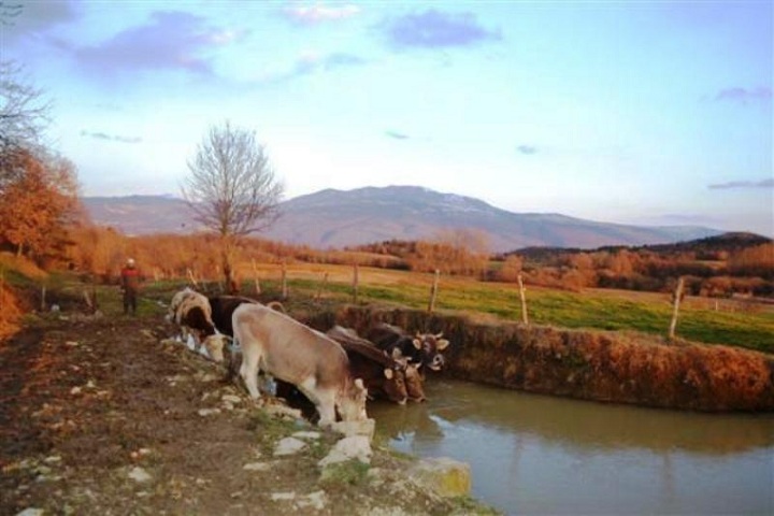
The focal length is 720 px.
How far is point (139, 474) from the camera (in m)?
6.664
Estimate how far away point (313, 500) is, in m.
6.438
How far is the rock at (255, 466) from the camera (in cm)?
724.2
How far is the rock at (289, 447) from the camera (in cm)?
797.3
